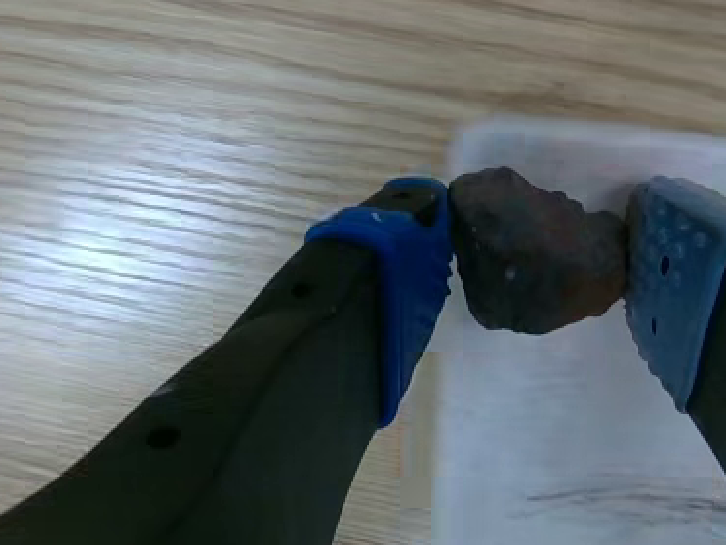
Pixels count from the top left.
**Question:** what is distance of the dark reddish-brown mineral to the camera
Use centimeters.
**Answer:** Estimated at 12.7 cm.

**Question:** Jaw opening for the dark reddish-brown mineral in centimeters?
**Answer:** Around 2.9 cm, I'd say.

